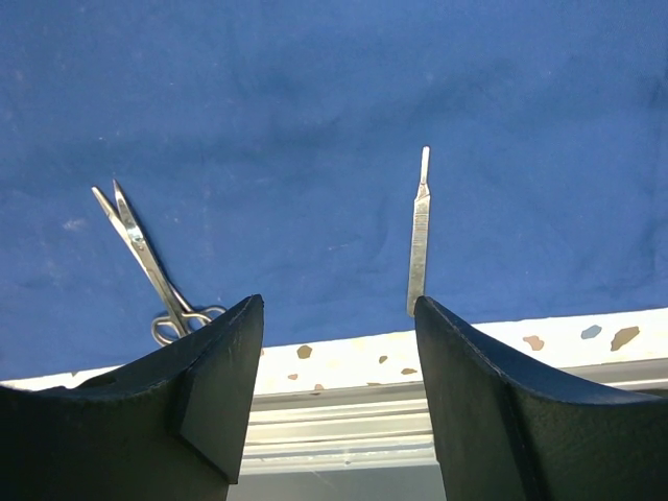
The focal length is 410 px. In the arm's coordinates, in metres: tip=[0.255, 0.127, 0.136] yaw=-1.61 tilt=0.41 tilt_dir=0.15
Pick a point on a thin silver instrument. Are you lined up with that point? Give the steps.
Thin silver instrument: at (421, 208)
Where the gripper would land: (356, 198)
Offset right in the picture ≈ 0.040 m
Offset up in the picture ≈ -0.006 m
Picture right, in the arm's axes = (cos(yaw), sin(yaw)) = (cos(-1.61), sin(-1.61)) = (-0.039, -0.999)
Picture up, in the arm's axes = (-sin(yaw), cos(yaw)) = (0.999, -0.039)
Move = offset right · picture right + offset up · picture up = 0.040 · (-0.039, -0.999) + (-0.006) · (0.999, -0.039) = (-0.008, -0.040) m
Goal = tip + move = (0.255, 0.127) + (-0.008, -0.040) = (0.247, 0.087) m
Distance to move = √((-0.008)² + (-0.040)²) = 0.041 m
Lined up (within 0.02 m)? 0.041 ≥ 0.02, so no
